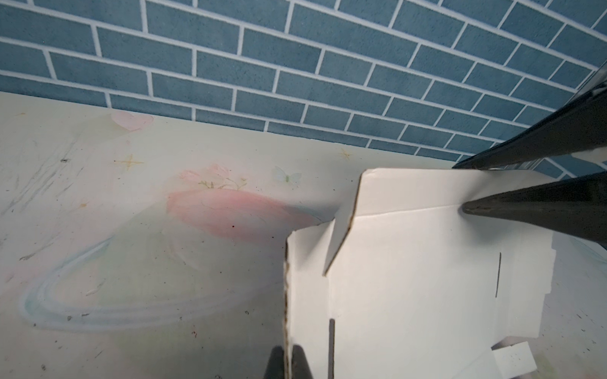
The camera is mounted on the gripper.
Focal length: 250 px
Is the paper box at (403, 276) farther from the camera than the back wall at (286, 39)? No
